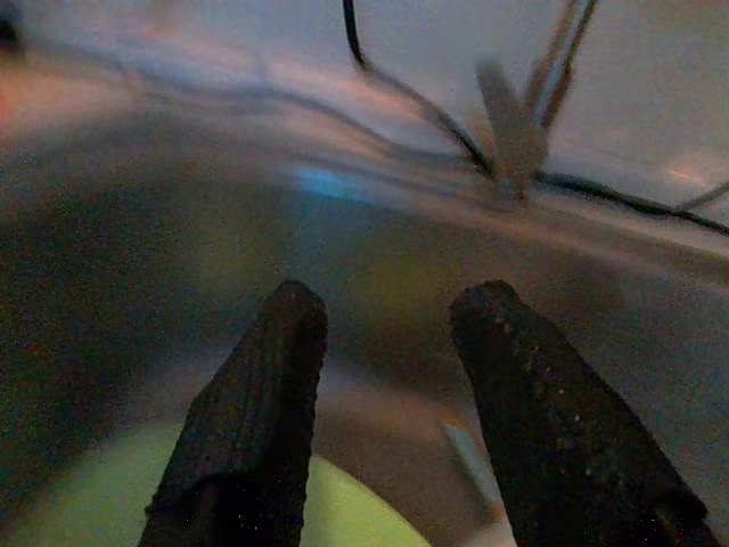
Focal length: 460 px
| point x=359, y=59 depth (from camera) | 328 mm |
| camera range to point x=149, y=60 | 340 mm |
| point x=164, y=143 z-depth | 262 mm |
